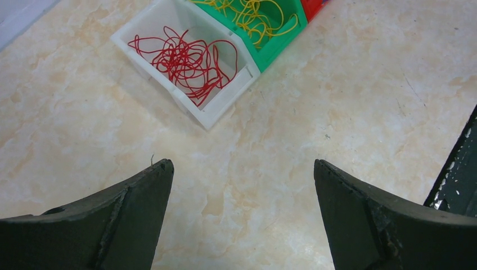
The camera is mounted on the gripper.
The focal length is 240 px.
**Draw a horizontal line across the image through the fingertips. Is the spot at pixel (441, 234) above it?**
No

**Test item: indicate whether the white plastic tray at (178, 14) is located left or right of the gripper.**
Left

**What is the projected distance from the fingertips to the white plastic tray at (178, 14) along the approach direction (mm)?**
Approximately 305 mm

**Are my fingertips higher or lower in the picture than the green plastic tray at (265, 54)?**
Lower

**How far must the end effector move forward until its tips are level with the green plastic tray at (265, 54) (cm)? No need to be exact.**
Approximately 25 cm

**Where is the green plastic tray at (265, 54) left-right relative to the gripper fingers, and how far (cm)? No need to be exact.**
Right 3 cm

